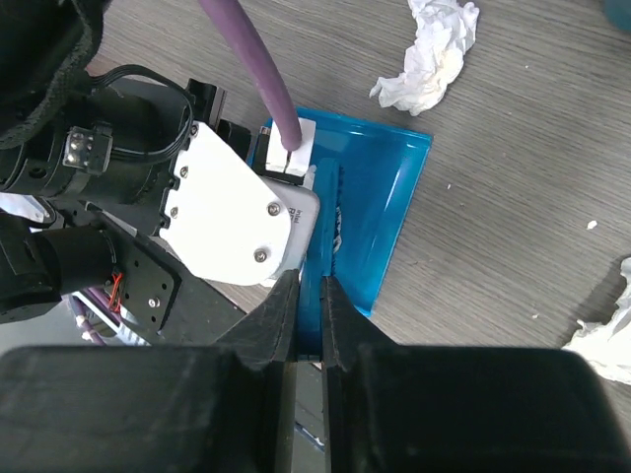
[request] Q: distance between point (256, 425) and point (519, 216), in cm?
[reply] 21.8 cm
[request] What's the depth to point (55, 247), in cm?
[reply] 33.3 cm
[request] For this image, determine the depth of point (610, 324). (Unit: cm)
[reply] 19.8 cm
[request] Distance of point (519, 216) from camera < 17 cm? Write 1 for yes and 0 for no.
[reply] 0
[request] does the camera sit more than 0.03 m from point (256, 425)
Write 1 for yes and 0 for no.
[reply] 1
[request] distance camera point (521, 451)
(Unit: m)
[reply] 0.029 m
